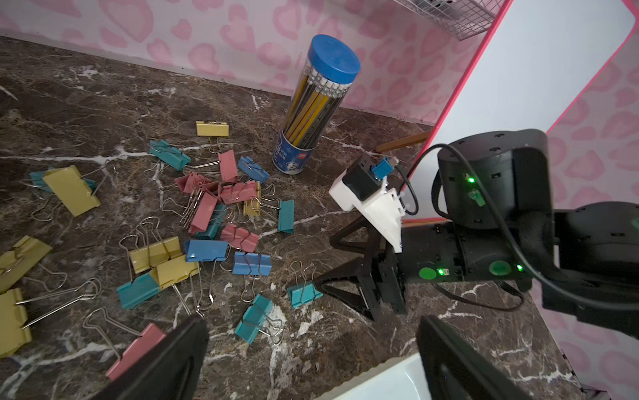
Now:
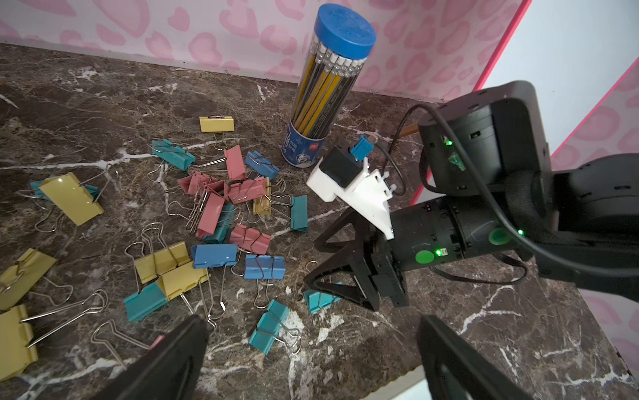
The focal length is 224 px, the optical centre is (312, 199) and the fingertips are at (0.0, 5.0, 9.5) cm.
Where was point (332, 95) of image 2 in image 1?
[321, 112]
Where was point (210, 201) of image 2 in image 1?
[204, 200]
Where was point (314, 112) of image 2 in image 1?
[304, 125]
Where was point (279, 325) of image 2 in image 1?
[263, 317]
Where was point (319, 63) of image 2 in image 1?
[310, 84]
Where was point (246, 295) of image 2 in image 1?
[233, 289]
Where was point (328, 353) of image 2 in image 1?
[308, 345]
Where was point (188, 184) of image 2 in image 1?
[184, 183]
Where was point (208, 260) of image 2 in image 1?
[199, 254]
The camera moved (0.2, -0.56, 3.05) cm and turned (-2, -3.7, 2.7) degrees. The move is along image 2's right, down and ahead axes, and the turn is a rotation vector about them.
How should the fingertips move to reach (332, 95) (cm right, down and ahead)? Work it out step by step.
Same point in image 1: (321, 112)
Lens distortion: small
Without the rotation = (321, 112) rotated by (2, 3.7, -2.7) degrees = (331, 102)
Disparity in y = 102 - 95 = 7 px, too small to triangulate
Depth by eye ≈ 27.2 cm
Right of the camera ≈ 2.5 cm
Down from the camera ≈ -11.8 cm
Offset = (right, down, depth) - fingertips = (2.5, -11.8, 27.2) - (0.0, 5.0, 9.5) = (2.5, -16.8, 17.7) cm
Would the fingertips close on that exact spot? no
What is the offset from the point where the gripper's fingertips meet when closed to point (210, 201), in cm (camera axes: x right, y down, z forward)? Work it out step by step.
Same point in image 1: (204, 200)
Lens distortion: small
Without the rotation = (204, 200) rotated by (2, 3.7, -2.7) degrees = (221, 197)
Disparity in x = 221 - 210 = 11 px
Pixels from centre = 221 - 312 = -91 px
Depth = (focal length · move right - pixels from centre · move ahead) / disparity = (224 · 0.2 - (-91) · 3.05) / 11 = (44.8 - (-277.55)) / 11 = 322.35 / 11 = 29.3 cm
Right of the camera = (x - centre x) · depth / focal length = (210 - 312) · 29.3 / 224 = -13.3 cm
Down from the camera = (y - centre y) · depth / focal length = (201 - 199) · 29.3 / 224 = 0.3 cm
Offset = (right, down, depth) - fingertips = (-13.3, 0.3, 29.3) - (0.0, 5.0, 9.5) = (-13.3, -4.7, 19.8) cm
Would the fingertips close on that exact spot? no
